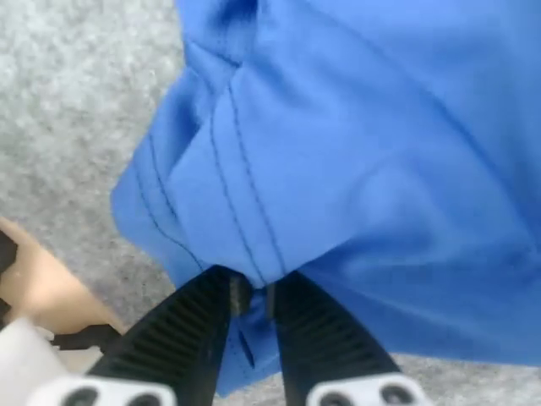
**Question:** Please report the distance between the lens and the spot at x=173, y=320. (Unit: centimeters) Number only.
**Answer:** 9.7

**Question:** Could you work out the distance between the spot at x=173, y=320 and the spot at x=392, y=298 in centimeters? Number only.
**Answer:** 6.5

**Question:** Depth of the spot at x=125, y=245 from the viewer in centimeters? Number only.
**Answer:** 12.4

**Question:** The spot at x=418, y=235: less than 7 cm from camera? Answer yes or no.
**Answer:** No.

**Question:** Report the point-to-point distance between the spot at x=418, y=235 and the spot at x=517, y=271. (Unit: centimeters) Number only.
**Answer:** 3.4

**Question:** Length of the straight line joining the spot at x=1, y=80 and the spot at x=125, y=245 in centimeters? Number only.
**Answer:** 5.7

